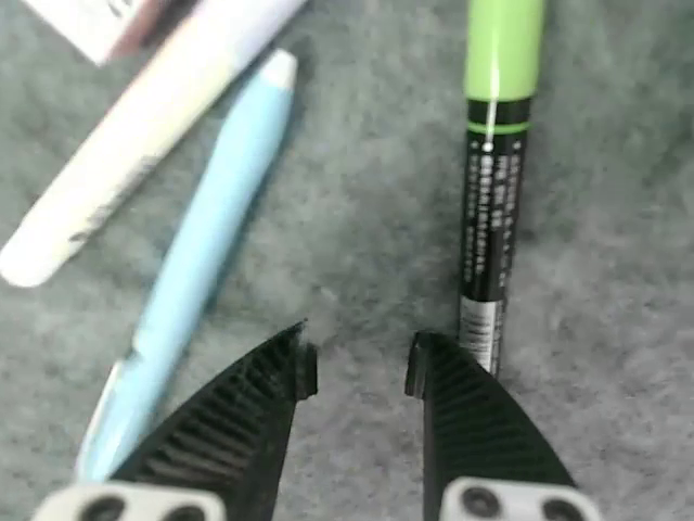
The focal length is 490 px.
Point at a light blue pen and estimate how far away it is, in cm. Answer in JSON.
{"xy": [252, 135], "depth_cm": 9.3}
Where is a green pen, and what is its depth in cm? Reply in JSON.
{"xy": [504, 33], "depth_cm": 8.1}
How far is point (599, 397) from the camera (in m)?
0.127
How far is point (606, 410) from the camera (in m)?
0.129
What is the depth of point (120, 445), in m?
0.130
